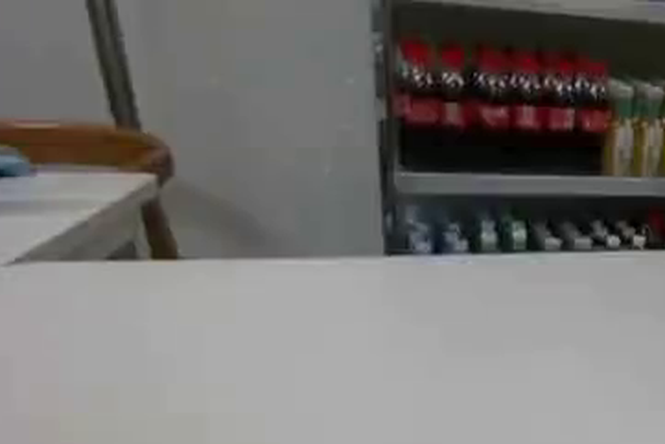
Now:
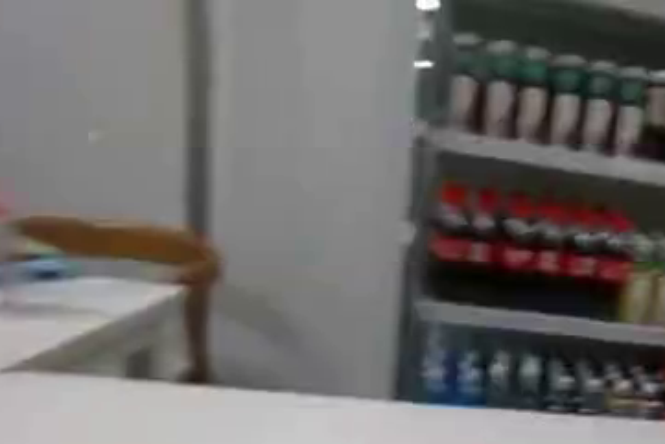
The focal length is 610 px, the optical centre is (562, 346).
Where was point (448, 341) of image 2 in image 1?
[430, 214]
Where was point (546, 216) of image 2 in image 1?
[517, 68]
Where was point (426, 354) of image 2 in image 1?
[410, 230]
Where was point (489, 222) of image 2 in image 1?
[458, 79]
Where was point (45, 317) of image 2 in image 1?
[24, 212]
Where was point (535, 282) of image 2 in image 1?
[514, 141]
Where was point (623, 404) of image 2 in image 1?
hidden
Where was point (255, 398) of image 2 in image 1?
[289, 264]
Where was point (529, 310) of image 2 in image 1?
[513, 172]
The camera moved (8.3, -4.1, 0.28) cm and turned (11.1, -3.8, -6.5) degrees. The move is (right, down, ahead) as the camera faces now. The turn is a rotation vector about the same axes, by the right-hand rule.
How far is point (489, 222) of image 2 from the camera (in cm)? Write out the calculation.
Same point in image 1: (458, 79)
Lens distortion: small
Corrected for the turn = (458, 79) rotated by (-11.1, 3.8, 6.5) degrees = (527, 205)
Shift in x = 527 − 489 = 38 px
Pixels from centre = 527 − 562 = -35 px
Depth = (focal length × move right − pixels from centre × move ahead) / shift = (610 × 8.3 − (-35) × 0.28) / 38 = (5063 − (-9.8)) / 38 = 5072.8 / 38 = 133.5 cm
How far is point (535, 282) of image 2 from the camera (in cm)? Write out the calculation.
Same point in image 1: (514, 141)
Lens distortion: small
Corrected for the turn = (514, 141) rotated by (-11.1, 3.8, 6.5) degrees = (572, 264)
Shift in x = 572 − 535 = 37 px
Pixels from centre = 572 − 562 = 10 px
Depth = (focal length × move right − pixels from centre × move ahead) / shift = (610 × 8.3 − 10 × 0.28) / 37 = (5063 − 2.8) / 37 = 5060.2 / 37 = 136.8 cm
